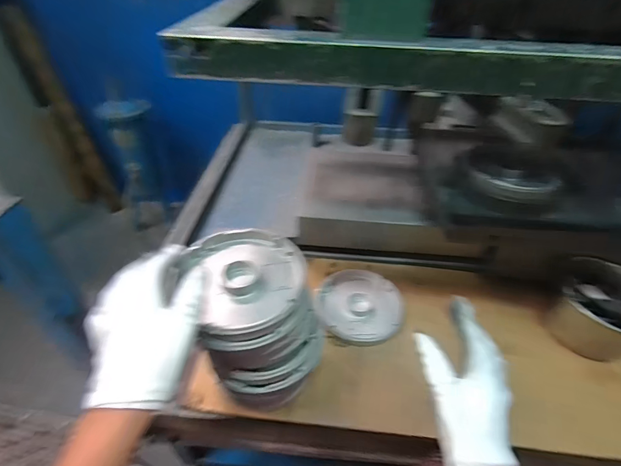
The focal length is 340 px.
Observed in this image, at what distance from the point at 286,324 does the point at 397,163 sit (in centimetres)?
50.0

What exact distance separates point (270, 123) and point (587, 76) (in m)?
1.14

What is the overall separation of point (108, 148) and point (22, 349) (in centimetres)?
121.8

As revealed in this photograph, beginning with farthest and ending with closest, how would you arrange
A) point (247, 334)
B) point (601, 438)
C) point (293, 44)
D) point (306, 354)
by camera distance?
point (601, 438) → point (306, 354) → point (247, 334) → point (293, 44)

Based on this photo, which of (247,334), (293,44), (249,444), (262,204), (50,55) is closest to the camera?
(293,44)

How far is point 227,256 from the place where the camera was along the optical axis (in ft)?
1.31

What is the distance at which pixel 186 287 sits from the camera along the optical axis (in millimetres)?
303

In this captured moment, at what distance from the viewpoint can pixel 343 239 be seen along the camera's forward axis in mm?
607

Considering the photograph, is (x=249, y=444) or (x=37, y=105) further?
(x=37, y=105)

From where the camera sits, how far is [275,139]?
1.29 metres

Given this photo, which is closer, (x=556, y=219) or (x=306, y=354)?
(x=306, y=354)

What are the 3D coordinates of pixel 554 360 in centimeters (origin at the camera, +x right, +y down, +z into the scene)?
(39.9, 20.9, 56.1)

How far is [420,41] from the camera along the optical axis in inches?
11.12

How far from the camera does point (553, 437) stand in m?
0.47

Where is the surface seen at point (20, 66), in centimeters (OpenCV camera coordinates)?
(-137.5, -78.8, 162.5)

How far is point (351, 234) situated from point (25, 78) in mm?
1947

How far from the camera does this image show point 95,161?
2018mm

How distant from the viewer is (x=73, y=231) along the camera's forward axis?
209.9 cm

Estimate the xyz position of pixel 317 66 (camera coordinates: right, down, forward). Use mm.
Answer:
(6, -145, 298)

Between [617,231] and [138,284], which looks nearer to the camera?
[138,284]

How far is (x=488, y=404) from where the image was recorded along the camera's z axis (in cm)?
28.7

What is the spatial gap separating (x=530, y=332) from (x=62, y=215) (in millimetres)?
2368

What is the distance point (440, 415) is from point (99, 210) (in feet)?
7.92
